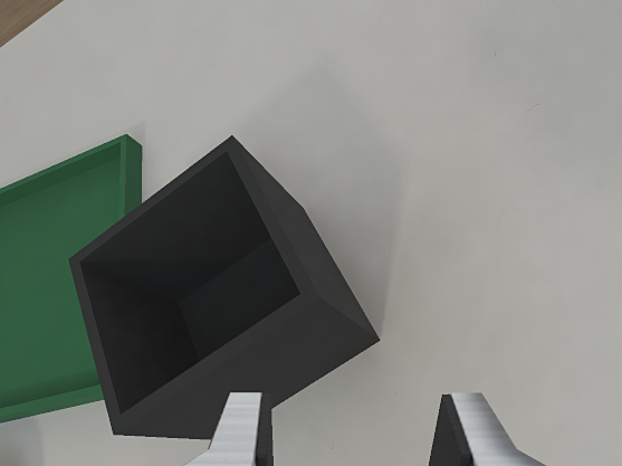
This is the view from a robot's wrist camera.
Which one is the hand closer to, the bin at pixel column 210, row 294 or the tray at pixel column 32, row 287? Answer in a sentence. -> Weighing the bin at pixel column 210, row 294 against the tray at pixel column 32, row 287, the one closer to the hand is the bin.
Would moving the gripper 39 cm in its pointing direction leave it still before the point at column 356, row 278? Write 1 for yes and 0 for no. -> 0
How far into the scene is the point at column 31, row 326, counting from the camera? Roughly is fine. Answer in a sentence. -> The point at column 31, row 326 appears at a camera distance of 37 cm.
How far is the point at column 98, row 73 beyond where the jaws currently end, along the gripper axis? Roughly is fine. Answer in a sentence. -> Along the gripper's pointing direction, the point at column 98, row 73 lies ahead of the fingertips by 40 cm.
